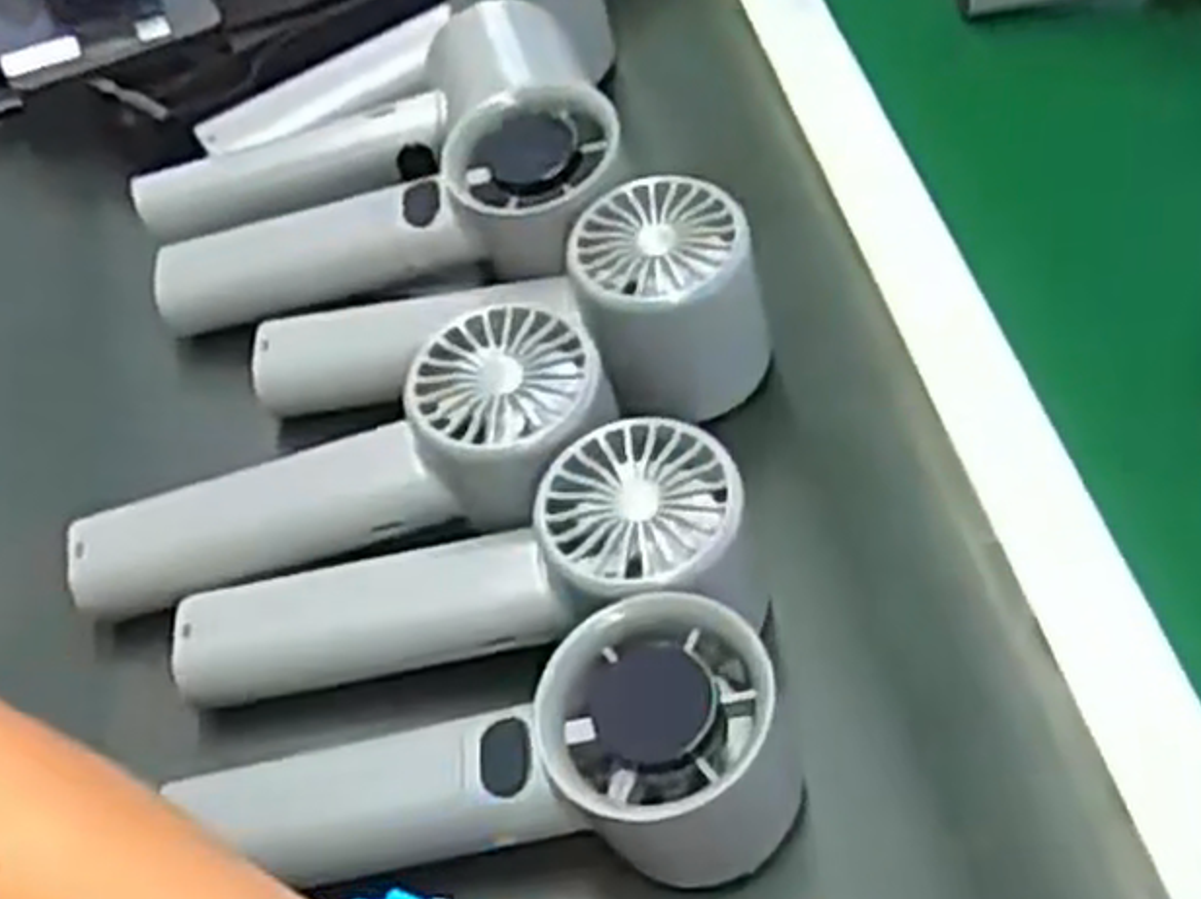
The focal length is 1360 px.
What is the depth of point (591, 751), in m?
0.315
